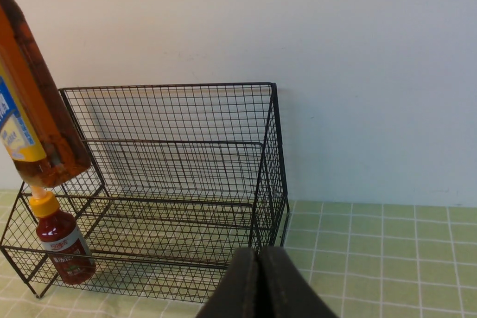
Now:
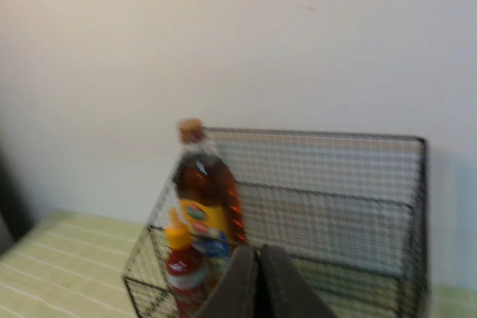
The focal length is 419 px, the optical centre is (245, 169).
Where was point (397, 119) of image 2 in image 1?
[249, 65]
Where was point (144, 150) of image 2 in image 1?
hidden
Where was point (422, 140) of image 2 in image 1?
[270, 83]
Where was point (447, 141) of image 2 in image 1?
[292, 82]
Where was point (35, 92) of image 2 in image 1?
out of view
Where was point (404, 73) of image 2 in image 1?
[249, 23]
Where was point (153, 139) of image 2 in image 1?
hidden
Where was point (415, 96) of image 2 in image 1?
[261, 43]
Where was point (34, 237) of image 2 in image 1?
out of view
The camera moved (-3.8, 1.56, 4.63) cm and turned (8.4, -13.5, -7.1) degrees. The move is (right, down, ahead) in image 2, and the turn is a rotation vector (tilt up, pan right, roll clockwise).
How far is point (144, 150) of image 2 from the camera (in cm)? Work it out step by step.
In image 1: hidden, so can't triangulate
Estimated depth ≈ 81.6 cm
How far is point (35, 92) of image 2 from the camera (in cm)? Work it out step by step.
In image 1: out of view, so can't triangulate
Estimated depth ≈ 89.1 cm
